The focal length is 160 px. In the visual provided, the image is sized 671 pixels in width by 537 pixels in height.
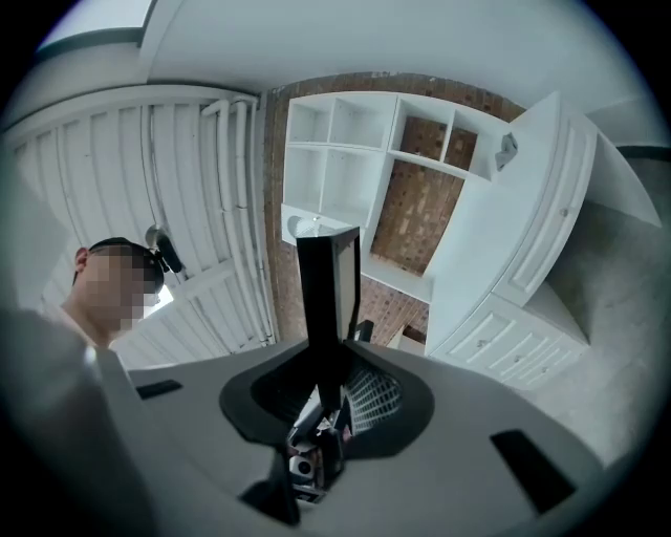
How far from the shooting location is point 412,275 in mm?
1084

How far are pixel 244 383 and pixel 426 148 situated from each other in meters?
1.189

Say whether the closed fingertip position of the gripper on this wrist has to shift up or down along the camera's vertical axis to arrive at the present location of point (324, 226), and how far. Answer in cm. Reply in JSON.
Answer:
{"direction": "up", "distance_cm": 30.2}

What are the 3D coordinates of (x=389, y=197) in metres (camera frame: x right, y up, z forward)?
(0.383, 0.463, 1.009)

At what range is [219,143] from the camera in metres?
0.948

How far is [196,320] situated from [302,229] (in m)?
2.094

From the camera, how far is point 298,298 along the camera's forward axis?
7.063 feet

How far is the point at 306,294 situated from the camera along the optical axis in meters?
0.084

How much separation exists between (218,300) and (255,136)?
7.120ft

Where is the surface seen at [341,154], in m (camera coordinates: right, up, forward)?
(0.049, 0.701, 0.889)

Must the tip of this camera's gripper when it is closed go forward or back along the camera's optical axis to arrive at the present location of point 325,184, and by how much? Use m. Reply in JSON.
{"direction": "forward", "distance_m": 0.790}

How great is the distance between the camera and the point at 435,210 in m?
0.890

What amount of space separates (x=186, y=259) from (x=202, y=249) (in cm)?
23.4

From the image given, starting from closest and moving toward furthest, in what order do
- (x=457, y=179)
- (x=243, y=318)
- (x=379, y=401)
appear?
(x=379, y=401)
(x=457, y=179)
(x=243, y=318)

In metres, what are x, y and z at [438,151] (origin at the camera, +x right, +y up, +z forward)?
(0.625, 0.676, 0.722)

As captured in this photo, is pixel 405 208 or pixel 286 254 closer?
pixel 405 208

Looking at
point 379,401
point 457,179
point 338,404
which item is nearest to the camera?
point 379,401

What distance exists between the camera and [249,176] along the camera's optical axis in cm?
137.8

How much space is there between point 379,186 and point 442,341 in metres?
0.776

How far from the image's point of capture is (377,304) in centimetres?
147.4

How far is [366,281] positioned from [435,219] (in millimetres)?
771

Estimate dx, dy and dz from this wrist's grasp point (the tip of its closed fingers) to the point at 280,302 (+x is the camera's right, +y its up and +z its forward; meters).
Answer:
(-0.864, -0.560, 2.391)

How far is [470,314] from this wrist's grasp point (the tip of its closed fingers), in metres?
0.581

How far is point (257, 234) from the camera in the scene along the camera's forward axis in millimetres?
1756

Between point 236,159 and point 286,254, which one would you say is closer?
point 236,159

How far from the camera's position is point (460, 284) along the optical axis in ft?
1.837

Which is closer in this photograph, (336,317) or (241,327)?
(336,317)
